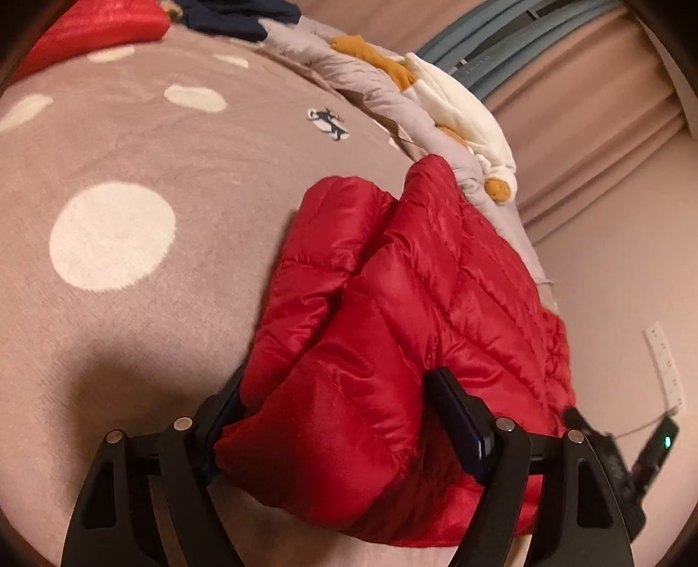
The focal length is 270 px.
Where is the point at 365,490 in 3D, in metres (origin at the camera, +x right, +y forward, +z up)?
(0.006, 0.065, -0.057)

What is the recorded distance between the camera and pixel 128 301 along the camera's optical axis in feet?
0.256

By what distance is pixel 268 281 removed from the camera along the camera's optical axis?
12.6cm

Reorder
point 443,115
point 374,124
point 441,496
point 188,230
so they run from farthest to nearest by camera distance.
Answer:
1. point 443,115
2. point 374,124
3. point 188,230
4. point 441,496

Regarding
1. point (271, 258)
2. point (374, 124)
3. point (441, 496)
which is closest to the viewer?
point (441, 496)

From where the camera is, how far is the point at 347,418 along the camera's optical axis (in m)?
0.071

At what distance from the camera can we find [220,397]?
0.263ft

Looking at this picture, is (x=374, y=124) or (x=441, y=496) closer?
(x=441, y=496)

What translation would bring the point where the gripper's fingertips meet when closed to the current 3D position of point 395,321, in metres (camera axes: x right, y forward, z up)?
(0.017, -0.039, 0.027)

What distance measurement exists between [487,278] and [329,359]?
106 mm

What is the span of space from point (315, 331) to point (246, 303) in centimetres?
3.7

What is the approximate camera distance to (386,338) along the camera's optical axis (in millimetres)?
88

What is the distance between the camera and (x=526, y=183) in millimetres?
1154

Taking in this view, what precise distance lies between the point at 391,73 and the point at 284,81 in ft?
1.305

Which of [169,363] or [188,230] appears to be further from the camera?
[188,230]

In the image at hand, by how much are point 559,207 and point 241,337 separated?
1.795m

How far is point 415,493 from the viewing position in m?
0.075

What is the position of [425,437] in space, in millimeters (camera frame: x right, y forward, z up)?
(29, 86, -51)

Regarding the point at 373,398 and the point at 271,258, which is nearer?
the point at 373,398

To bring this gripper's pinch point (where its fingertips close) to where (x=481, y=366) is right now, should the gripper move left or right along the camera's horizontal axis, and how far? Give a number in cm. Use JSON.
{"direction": "right", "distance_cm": 6.1}

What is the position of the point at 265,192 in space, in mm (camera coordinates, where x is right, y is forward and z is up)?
(-51, 155, 67)

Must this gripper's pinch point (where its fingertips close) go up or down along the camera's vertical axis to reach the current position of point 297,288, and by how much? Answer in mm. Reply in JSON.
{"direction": "up", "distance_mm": 39}

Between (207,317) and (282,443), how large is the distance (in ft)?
0.201

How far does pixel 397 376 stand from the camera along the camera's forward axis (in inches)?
3.37

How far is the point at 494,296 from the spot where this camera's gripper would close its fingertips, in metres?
0.091

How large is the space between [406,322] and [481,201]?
1.830 feet

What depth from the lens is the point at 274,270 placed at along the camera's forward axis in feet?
0.433
